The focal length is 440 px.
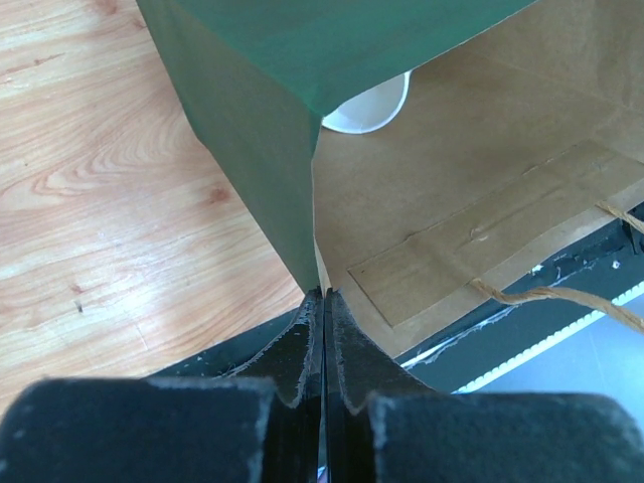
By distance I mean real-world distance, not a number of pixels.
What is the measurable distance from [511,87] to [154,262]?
0.29 m

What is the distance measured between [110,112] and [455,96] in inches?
9.98

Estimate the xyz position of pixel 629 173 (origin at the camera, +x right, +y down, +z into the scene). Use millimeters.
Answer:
(148, -33, 206)

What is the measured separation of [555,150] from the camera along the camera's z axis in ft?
0.75

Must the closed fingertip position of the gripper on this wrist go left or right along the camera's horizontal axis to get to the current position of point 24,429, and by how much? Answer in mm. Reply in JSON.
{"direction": "left", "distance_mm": 23}

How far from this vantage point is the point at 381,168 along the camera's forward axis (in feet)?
0.86

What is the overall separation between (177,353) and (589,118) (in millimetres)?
337

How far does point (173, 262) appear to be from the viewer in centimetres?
35.5

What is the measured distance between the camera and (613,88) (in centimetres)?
23.0

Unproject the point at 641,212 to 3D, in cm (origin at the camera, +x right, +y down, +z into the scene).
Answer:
(36.3, -3.3, 48.4)

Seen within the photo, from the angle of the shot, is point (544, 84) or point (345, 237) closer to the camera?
point (345, 237)

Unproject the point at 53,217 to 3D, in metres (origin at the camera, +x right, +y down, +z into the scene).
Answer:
(-0.202, -0.018, 0.328)

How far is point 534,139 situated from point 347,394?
0.22 m

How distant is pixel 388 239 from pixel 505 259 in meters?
0.06

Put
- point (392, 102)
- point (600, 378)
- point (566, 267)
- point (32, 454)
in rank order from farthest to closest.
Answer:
point (600, 378), point (566, 267), point (392, 102), point (32, 454)

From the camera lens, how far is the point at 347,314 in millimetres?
117

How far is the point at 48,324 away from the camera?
33.4cm

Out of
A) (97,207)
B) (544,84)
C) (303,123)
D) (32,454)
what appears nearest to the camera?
(32,454)

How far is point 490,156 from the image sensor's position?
0.784ft

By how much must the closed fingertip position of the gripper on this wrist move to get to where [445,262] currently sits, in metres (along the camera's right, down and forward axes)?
(0.055, -0.009, 0.048)

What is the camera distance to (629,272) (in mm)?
492

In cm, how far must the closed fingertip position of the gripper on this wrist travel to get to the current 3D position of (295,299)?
24.2

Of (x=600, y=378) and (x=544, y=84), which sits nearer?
(x=544, y=84)

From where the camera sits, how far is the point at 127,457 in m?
0.03

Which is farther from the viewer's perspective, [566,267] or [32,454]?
[566,267]

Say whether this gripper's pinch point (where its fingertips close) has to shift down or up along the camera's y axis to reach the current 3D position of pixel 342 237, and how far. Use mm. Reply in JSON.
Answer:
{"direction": "up", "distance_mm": 21}

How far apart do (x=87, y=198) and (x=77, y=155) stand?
33 millimetres
